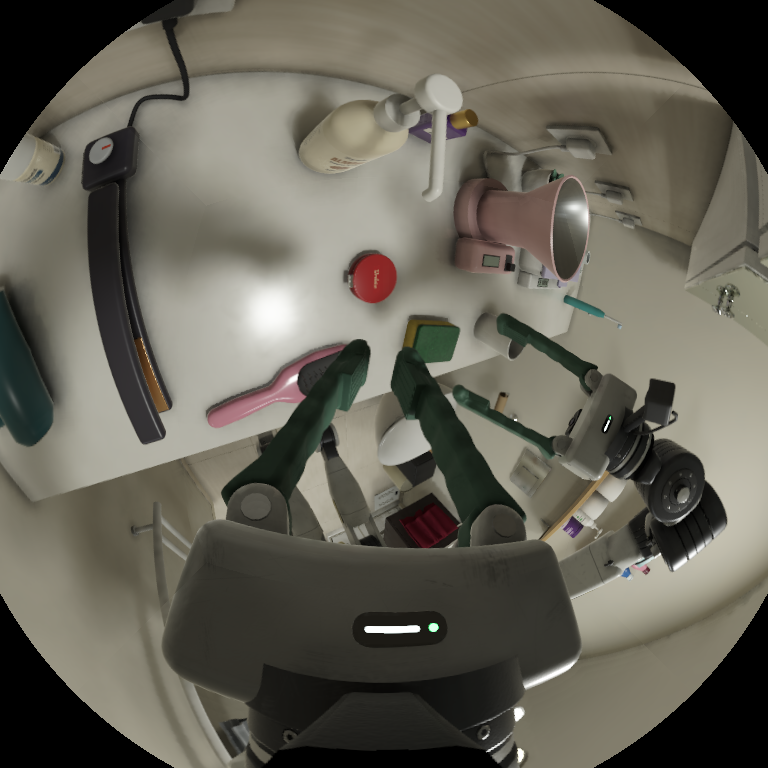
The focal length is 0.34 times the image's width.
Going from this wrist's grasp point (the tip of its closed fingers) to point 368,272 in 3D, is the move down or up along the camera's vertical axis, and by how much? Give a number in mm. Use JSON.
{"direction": "up", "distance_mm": 125}

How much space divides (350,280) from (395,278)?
0.07m

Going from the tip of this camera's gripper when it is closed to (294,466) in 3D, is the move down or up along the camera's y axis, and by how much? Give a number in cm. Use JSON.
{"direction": "down", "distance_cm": 4.3}

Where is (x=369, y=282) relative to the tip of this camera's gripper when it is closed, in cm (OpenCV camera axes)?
(-1.6, -11.4, 13.7)

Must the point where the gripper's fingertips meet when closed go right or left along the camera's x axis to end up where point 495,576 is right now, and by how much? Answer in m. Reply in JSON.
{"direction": "right", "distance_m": 0.029}

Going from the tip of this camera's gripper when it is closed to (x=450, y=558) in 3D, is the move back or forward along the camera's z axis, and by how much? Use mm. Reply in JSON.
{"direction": "back", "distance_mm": 125}

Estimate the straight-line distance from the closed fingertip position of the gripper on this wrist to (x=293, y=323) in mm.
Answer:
180

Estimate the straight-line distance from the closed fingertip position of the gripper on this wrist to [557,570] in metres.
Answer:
0.15

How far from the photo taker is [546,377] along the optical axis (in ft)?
3.20

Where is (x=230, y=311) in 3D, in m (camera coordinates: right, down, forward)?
(-0.172, -0.081, 0.254)

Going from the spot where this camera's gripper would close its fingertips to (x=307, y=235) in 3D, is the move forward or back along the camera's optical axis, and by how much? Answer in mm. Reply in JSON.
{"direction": "forward", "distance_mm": 82}

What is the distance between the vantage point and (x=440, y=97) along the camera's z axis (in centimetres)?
8.2

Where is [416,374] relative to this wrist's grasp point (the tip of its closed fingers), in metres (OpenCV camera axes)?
(0.020, 0.007, -0.029)

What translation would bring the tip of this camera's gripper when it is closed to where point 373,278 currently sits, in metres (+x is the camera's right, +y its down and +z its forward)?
(-0.011, -0.120, 0.136)

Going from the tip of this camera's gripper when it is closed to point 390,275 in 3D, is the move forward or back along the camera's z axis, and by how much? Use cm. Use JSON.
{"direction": "forward", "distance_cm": 14.7}

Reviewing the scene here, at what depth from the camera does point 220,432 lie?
1.032ft

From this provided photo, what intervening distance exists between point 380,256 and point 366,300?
5.9cm

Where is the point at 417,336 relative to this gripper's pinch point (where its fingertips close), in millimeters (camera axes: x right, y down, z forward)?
(52, -58, 209)

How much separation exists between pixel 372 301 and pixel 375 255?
0.198ft

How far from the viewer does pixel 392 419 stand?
1.28 meters
